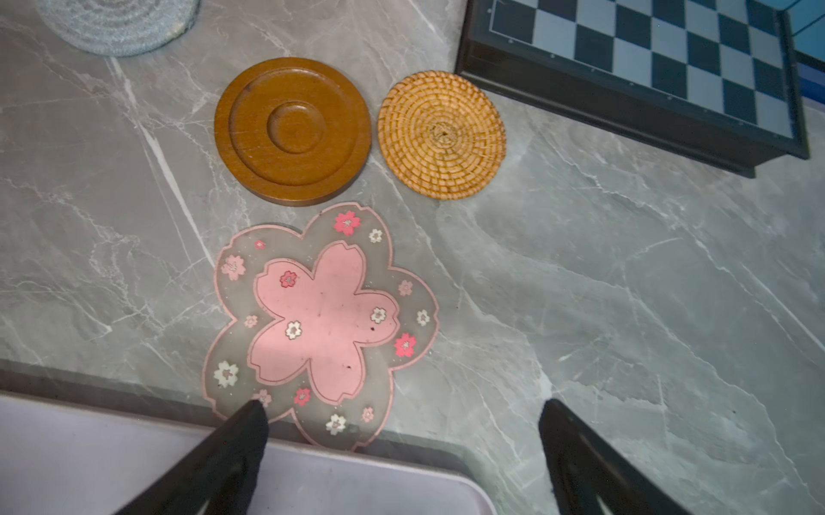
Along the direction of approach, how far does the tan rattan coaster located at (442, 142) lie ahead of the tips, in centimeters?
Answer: 18.4 cm
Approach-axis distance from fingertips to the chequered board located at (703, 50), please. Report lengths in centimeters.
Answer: 24.1 cm
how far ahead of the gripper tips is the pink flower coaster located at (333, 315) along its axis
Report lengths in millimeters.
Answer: 98 mm
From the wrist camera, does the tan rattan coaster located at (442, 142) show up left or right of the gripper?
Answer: Right
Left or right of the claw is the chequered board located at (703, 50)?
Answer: Right
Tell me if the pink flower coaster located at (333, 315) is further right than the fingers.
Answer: No
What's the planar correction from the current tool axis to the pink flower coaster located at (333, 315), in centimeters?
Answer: Left: 4.5 cm, down: 4.1 cm
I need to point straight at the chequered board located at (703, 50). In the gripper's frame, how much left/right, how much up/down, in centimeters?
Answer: Right: 27.2 cm, up: 11.9 cm
